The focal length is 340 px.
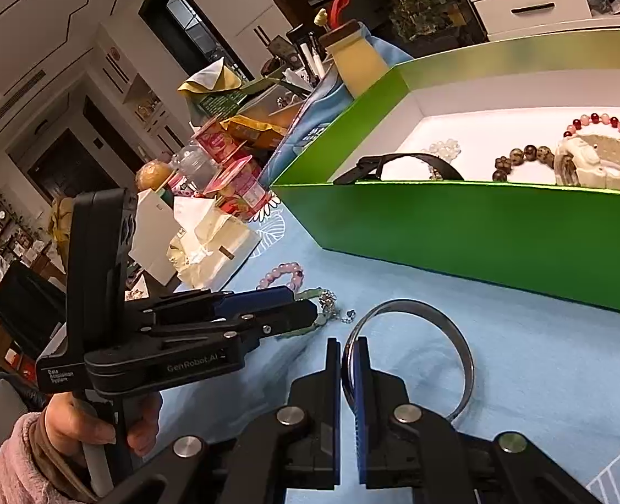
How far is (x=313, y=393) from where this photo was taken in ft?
0.310

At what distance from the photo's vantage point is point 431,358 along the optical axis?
163mm

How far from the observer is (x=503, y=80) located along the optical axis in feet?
0.804

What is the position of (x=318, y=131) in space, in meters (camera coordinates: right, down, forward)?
(0.009, -0.163, 0.439)

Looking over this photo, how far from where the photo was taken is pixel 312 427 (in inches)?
3.18

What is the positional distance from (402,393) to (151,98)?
4.325m

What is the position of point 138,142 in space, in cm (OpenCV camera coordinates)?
(-249.2, -156.2, 423.7)

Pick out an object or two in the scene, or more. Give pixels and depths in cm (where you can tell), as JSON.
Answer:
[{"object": "black strap", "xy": [398, 163]}, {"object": "open green box", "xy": [519, 234], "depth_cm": 12.3}, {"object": "silver bangle", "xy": [468, 372]}, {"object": "white watch", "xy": [607, 163]}]

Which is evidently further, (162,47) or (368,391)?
(162,47)

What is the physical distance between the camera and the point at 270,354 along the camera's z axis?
241mm

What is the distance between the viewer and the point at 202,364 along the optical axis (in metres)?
0.150

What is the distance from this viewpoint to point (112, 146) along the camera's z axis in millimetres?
4405

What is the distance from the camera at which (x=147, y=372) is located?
14.1cm

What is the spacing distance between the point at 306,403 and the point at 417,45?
1.921m

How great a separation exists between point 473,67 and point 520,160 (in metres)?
0.116

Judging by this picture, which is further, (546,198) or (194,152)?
(194,152)

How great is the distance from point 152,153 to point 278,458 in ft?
16.392

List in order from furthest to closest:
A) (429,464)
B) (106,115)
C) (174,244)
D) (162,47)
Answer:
(106,115), (162,47), (174,244), (429,464)
